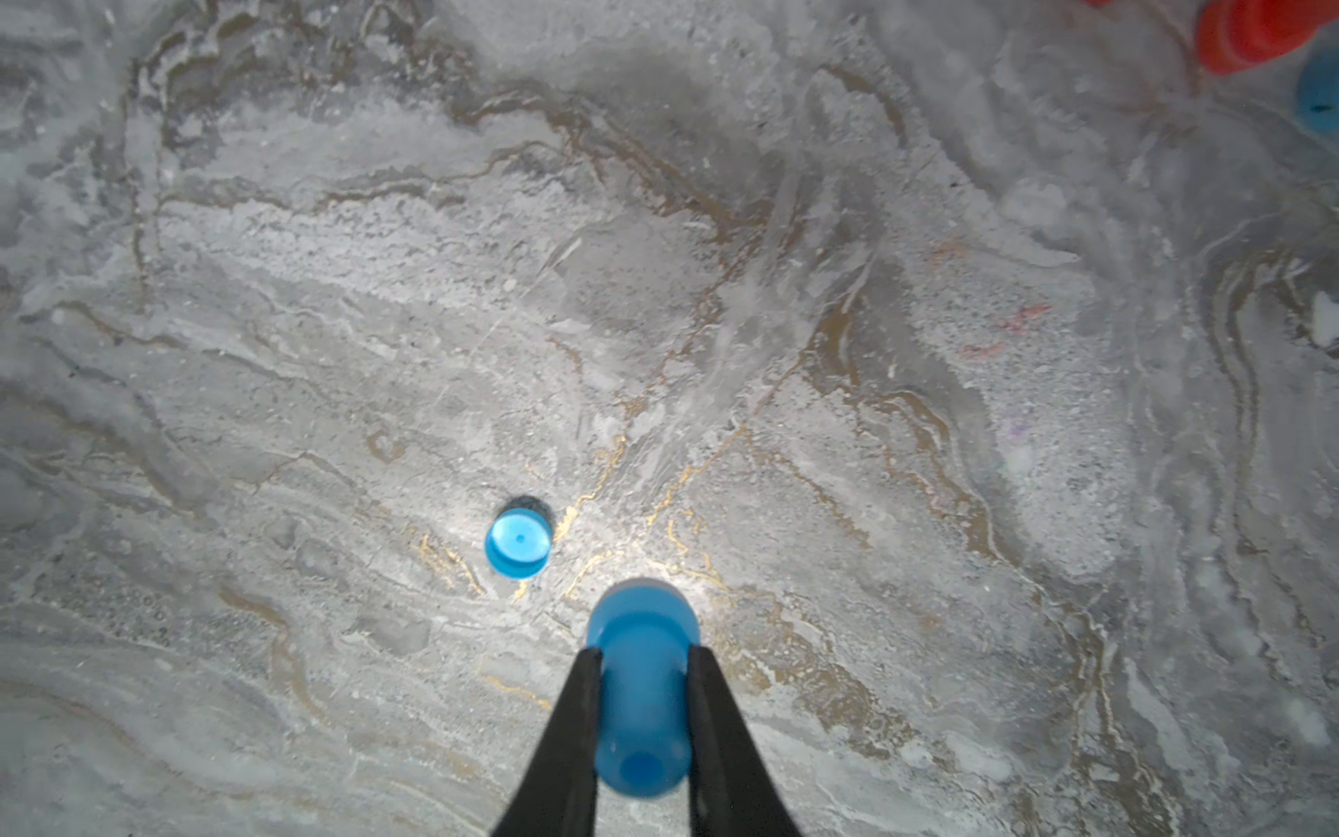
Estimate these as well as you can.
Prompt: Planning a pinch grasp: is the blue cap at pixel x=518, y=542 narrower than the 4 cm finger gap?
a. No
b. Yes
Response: b

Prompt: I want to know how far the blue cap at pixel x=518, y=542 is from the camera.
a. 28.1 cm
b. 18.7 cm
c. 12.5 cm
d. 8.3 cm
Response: b

